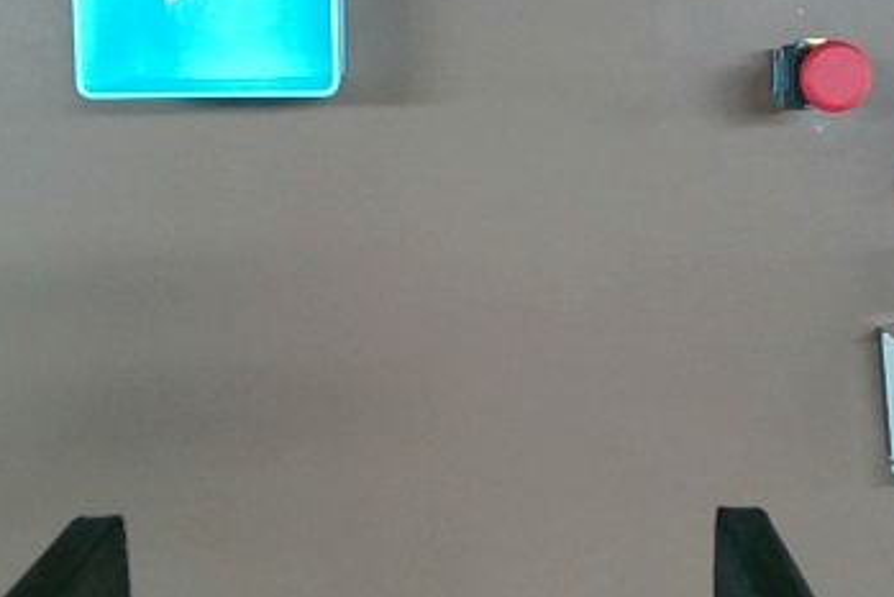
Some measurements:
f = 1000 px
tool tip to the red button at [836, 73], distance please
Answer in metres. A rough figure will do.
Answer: Approx. 0.43 meters.
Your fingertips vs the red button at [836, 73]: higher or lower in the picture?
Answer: Lower.
